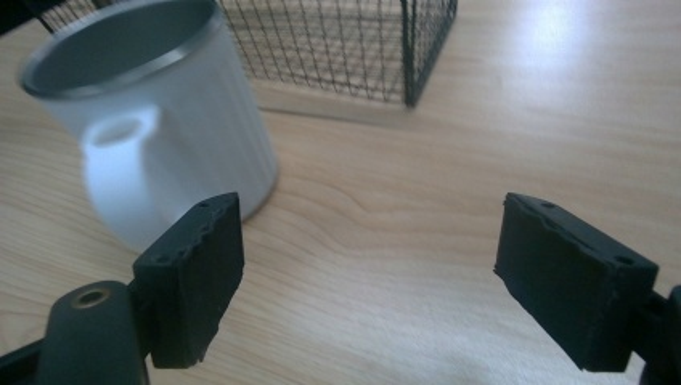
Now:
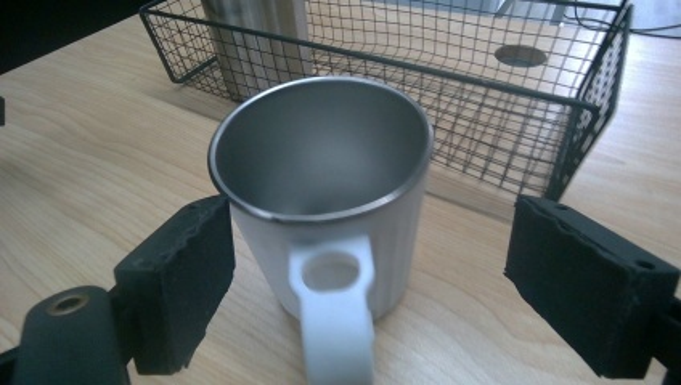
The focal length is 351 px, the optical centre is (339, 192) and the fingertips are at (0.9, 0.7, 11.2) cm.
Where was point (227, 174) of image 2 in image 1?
[43, 81]
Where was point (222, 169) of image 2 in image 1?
[39, 78]
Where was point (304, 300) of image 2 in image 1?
[89, 157]
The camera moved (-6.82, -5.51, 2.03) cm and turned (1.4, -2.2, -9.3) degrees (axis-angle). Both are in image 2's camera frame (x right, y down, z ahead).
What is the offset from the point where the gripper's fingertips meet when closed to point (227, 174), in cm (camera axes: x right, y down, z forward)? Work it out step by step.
Match in image 1: (43, 81)
Lens distortion: small
Without the rotation = (43, 81) rotated by (-1.4, 2.2, 9.3) degrees = (88, 50)
Shift in x = 88 − 227 = -139 px
Pixels from centre = 88 − 339 = -251 px
Depth = (focal length × move right − pixels from centre × move ahead) / shift = (351 × (-6.82) − (-251) × 2.03) / (-139) = (-2393.82 − (-509.53)) / (-139) = -1884.29 / (-139) = 13.6 cm
Right of the camera = (x − centre x) × depth / focal length = (227 − 339) × 13.6 / 351 = -4.3 cm
Down from the camera = (y − centre y) × depth / focal length = (174 − 192) × 13.6 / 351 = -0.7 cm
From the fingertips = (right, down, depth) − fingertips = (-4.3, -0.7, 13.6) − (0.9, 0.7, 11.2) = (-5.2, -1.4, 2.4) cm
Would the fingertips close on that exact spot? no
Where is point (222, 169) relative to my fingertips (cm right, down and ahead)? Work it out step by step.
Match in image 1: (39, 78)
Lens distortion: small
Without the rotation = (39, 78) rotated by (-1.4, 2.2, 9.3) degrees = (85, 47)
Shift in x = 85 − 222 = -137 px
Pixels from centre = 85 − 339 = -254 px
Depth = (focal length × move right − pixels from centre × move ahead) / shift = (351 × (-6.82) − (-254) × 2.03) / (-137) = (-2393.82 − (-515.62)) / (-137) = -1878.2 / (-137) = 13.7 cm
Right of the camera = (x − centre x) × depth / focal length = (222 − 339) × 13.7 / 351 = -4.6 cm
Down from the camera = (y − centre y) × depth / focal length = (169 − 192) × 13.7 / 351 = -0.9 cm
From the fingertips = (right, down, depth) − fingertips = (-4.6, -0.9, 13.7) − (0.9, 0.7, 11.2) = (-5.5, -1.6, 2.5) cm
Would the fingertips close on that exact spot? no
